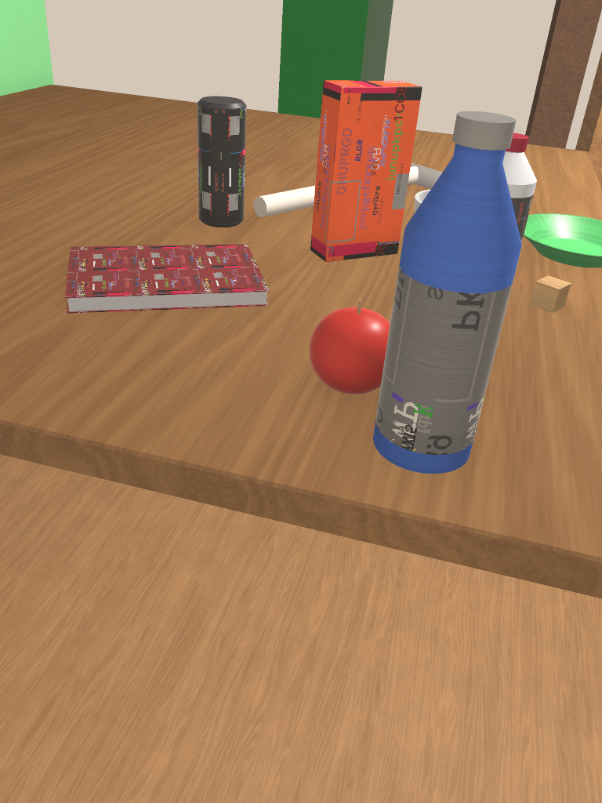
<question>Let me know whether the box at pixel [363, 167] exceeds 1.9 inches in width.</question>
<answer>Yes</answer>
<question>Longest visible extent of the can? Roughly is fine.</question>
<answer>5 inches</answer>
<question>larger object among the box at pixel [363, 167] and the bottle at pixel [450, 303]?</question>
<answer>The bottle</answer>
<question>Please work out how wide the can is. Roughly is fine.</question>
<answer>2 inches</answer>
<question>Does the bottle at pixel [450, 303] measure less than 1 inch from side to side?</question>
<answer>No</answer>
